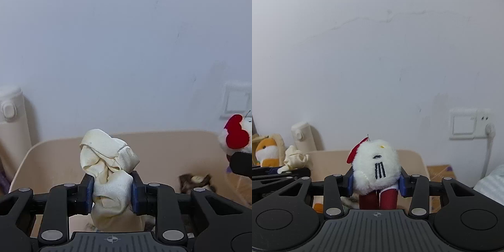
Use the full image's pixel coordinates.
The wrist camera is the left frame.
How much more distant than the cream flask at (10, 125) is pixel (245, 35)?
(A) 19 cm
(B) 10 cm
B
Identify the one closer to the camera: the beige bin at (168, 135) or the crumpled cream cloth at (105, 155).
(A) the crumpled cream cloth
(B) the beige bin
A
How far does the camera sit from pixel (42, 68)?
(A) 33 cm
(B) 62 cm
(C) 117 cm
A
Estimate the extra distance from the camera to pixel (72, 97) compared with pixel (22, 97).
(A) 5 cm
(B) 11 cm
A
Quick one: pixel (86, 59) or pixel (20, 209), which is farther out from the camera?
(A) pixel (20, 209)
(B) pixel (86, 59)
B
Taking 10 cm as the threshold, is pixel (140, 237) beyond it from the camera?
(A) Yes
(B) No
B
Report the point-to-point distance between the cream flask at (10, 125) and the beige bin at (168, 135).
(A) 25 cm
(B) 14 cm
A
